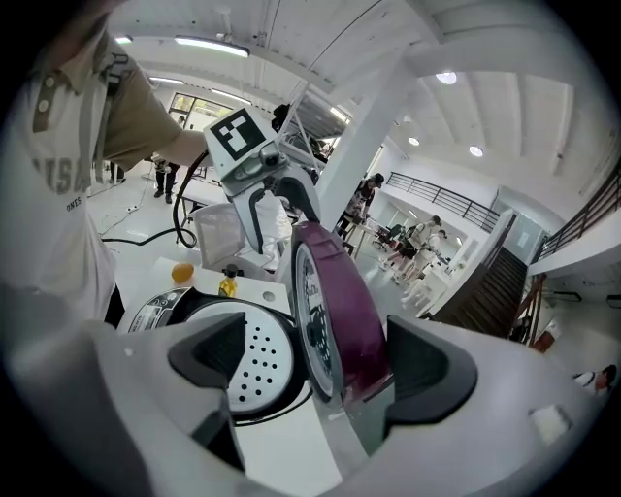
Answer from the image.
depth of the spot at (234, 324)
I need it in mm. 67 millimeters or so.
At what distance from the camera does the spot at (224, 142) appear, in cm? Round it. Its depth is about 13 centimeters.
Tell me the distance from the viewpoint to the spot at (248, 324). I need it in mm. That's 321 millimeters.
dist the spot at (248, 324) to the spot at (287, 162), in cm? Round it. Roughly 37 centimeters.
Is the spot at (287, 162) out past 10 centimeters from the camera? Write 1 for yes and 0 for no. 1
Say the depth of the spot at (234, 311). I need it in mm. The camera is 309 millimeters from the spot at (234, 311).
